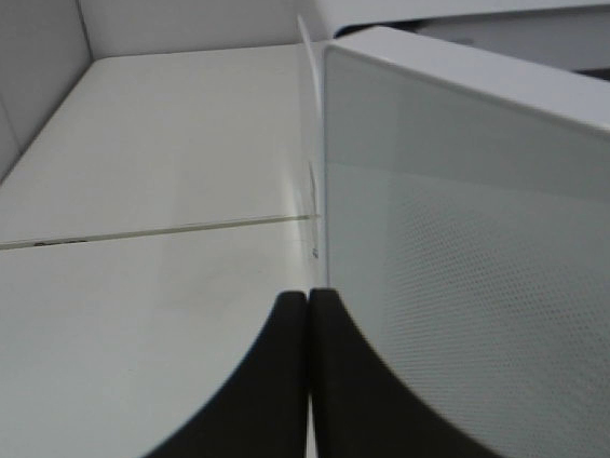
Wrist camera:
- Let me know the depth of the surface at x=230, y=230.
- 57.1 centimetres
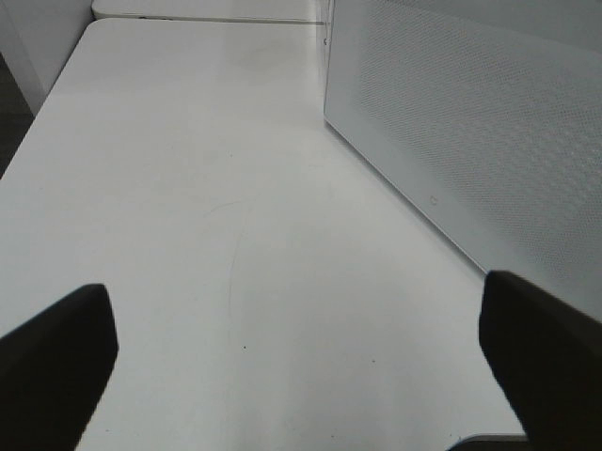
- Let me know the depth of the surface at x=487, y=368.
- 36.5 centimetres
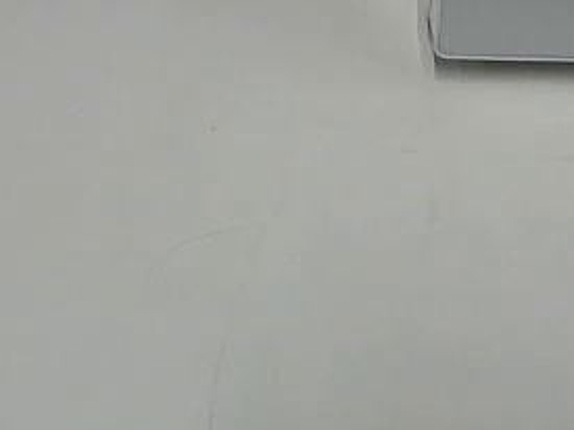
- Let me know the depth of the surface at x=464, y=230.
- 47.9 centimetres
